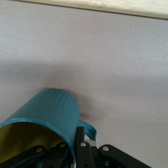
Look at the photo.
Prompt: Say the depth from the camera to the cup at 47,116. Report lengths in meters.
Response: 0.123m.

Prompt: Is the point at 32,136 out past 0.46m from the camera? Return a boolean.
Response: False

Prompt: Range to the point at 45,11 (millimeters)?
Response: 185mm.

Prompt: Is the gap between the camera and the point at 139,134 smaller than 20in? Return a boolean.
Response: True

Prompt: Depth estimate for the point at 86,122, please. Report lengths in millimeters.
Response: 210mm.

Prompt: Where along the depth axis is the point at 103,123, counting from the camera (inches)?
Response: 8.3in.

